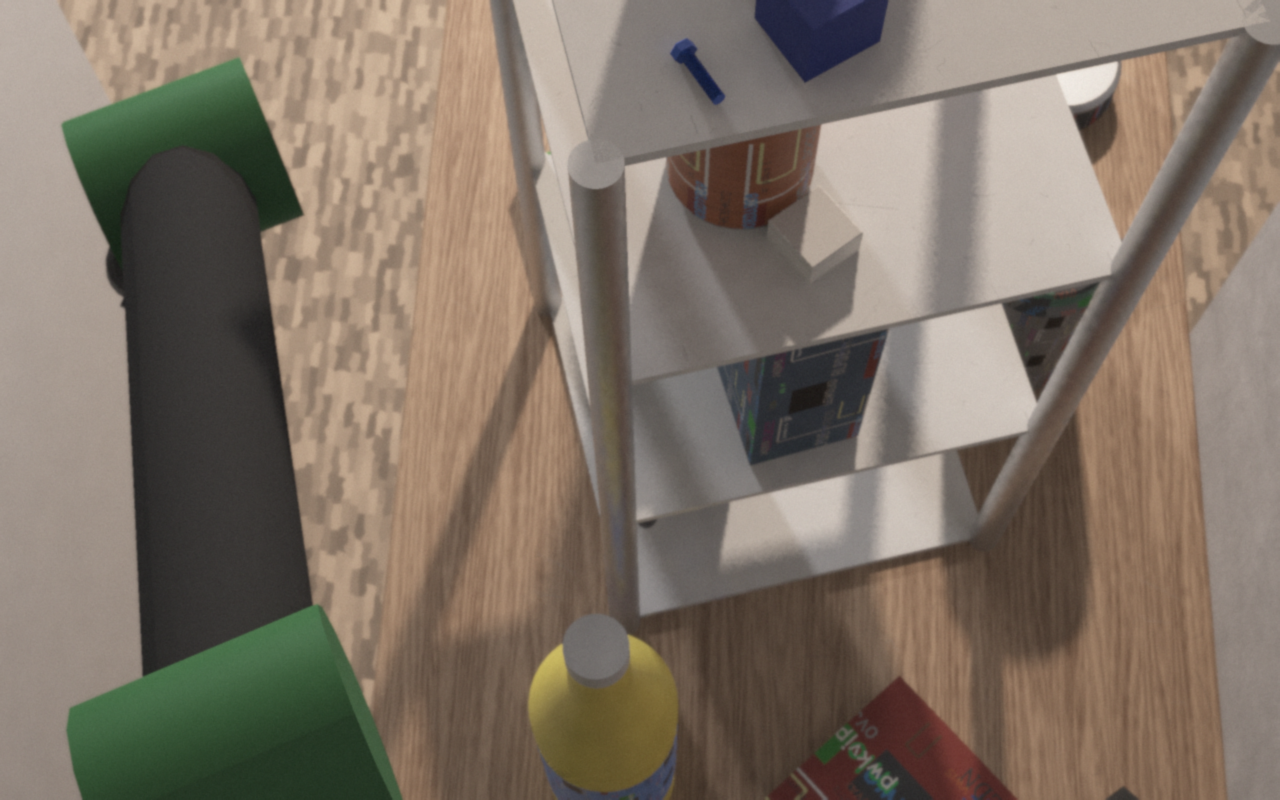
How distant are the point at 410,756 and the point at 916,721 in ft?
1.007

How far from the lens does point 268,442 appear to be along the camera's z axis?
0.621 meters

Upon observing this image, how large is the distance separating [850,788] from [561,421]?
11.82 inches

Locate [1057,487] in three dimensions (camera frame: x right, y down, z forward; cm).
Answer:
(26.9, 5.6, 111.9)

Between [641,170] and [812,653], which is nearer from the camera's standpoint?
[641,170]

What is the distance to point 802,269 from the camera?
29.68 inches

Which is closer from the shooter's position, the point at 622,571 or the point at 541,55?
the point at 541,55

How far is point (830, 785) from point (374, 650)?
95.1 cm

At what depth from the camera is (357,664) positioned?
6.181 ft

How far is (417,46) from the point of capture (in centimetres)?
218.9

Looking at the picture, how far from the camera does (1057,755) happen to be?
1.053m

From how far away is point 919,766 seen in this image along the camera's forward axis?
1.033 m

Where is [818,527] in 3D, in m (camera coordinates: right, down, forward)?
(0.113, 0.081, 1.105)

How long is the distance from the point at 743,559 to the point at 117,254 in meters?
0.486

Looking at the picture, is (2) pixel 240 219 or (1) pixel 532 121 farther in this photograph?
(1) pixel 532 121

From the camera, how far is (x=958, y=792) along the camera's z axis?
102.7 cm

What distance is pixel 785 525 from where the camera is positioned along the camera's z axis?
1.105 meters
